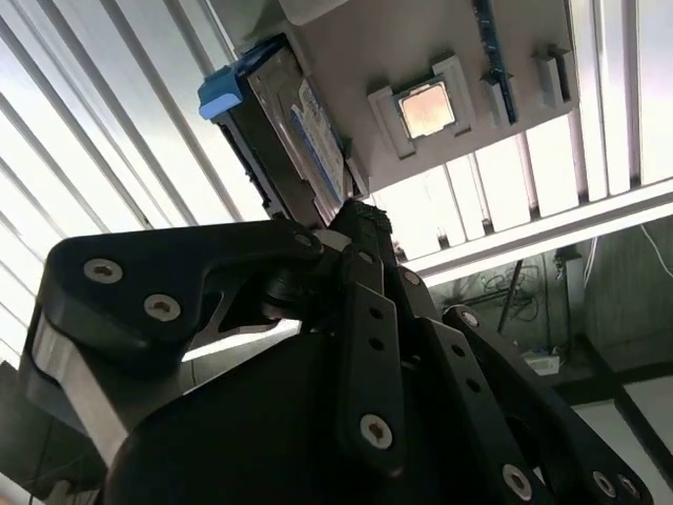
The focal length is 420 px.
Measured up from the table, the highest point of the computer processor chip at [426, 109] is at 22 millimetres.
